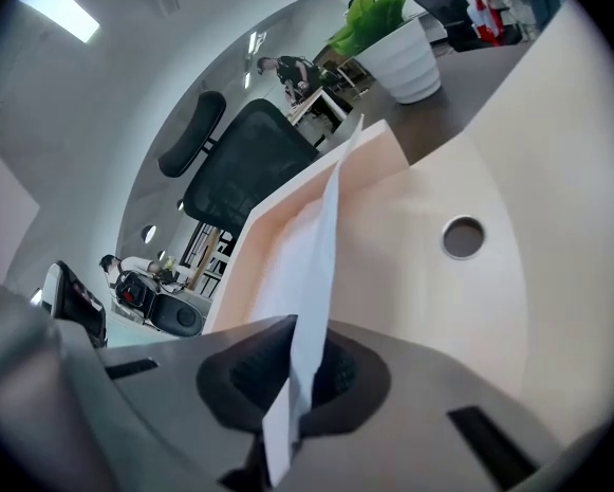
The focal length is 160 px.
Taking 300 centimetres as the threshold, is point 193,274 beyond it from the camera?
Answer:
No.
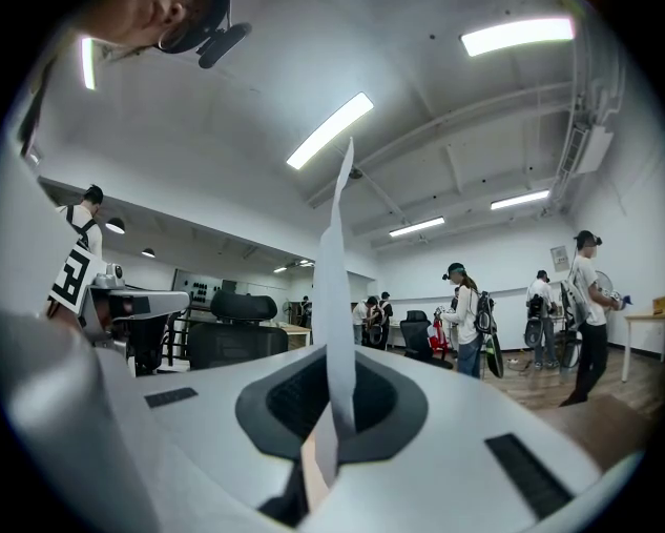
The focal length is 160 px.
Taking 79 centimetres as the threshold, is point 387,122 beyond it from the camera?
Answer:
Yes.
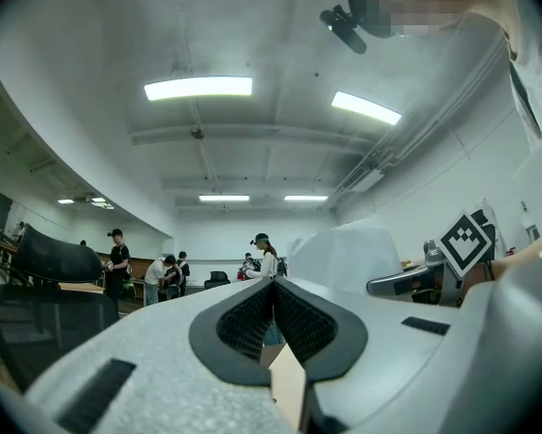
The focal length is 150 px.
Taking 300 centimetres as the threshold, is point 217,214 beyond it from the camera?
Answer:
Yes.
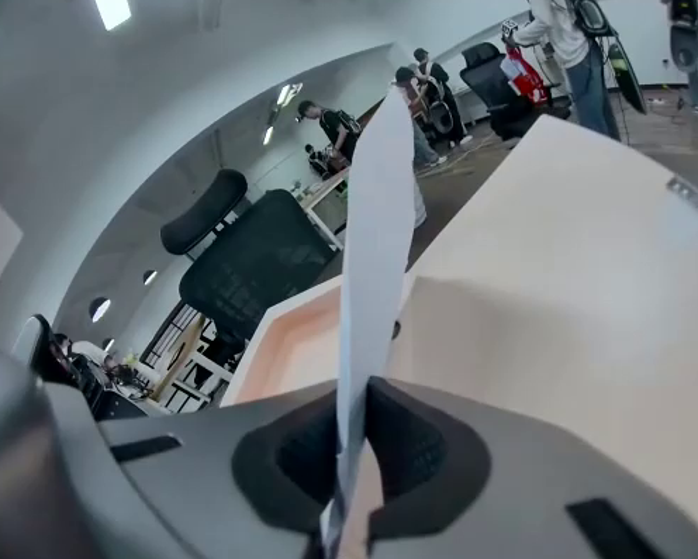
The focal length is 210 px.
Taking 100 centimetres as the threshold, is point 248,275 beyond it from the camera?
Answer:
No.
